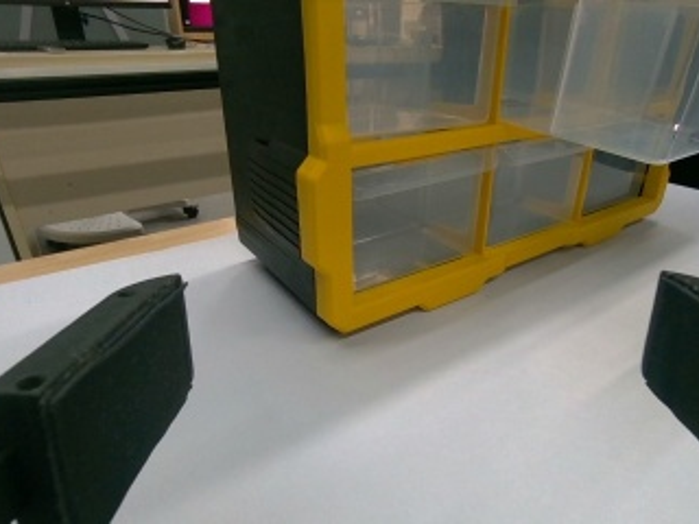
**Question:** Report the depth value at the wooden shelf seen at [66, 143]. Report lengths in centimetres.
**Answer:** 123.7

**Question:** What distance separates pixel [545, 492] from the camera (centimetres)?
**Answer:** 19.6

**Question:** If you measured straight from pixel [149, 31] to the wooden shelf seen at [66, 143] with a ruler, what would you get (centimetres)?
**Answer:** 69.1

